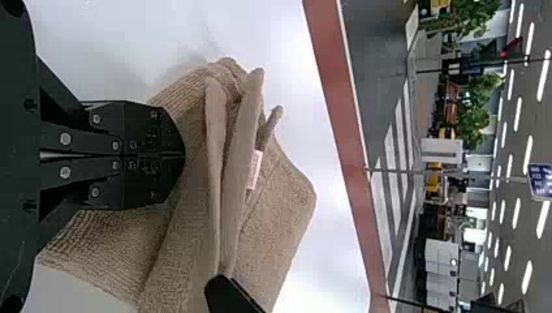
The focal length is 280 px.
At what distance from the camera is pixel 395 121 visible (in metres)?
5.139

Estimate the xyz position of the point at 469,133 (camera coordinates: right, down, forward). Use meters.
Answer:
(6.611, -0.741, 9.565)

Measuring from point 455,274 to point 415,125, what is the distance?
4131 millimetres

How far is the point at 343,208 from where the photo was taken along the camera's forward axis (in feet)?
1.701

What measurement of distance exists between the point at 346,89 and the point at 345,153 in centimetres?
66.1

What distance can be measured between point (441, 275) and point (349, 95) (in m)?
7.099

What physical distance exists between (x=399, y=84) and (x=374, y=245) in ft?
10.259

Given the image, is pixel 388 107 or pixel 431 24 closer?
pixel 388 107

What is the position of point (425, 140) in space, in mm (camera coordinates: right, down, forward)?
(3958, -402, 7458)

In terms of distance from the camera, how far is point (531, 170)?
2.662m

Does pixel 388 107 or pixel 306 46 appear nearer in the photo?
pixel 306 46

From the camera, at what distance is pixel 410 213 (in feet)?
23.108

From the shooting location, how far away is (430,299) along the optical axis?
785.8 centimetres

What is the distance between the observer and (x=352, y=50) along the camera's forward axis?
301.4 centimetres

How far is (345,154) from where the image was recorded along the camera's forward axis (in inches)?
114.98

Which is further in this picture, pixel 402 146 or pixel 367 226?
pixel 402 146

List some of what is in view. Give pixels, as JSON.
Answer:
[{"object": "towel", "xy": [276, 211]}]

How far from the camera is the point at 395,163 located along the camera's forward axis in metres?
5.255
